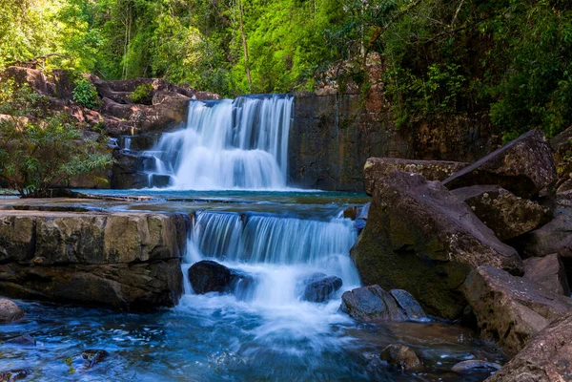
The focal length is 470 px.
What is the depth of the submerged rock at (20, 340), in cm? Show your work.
Opposite edges: (6, 341), (36, 341)
True size ≈ 30.9 cm
Size in the image = 36 − 6 = 30 px
Depth = focal length × true size ÷ size in the image = 470 × 30.9 ÷ 30 = 484.1 cm
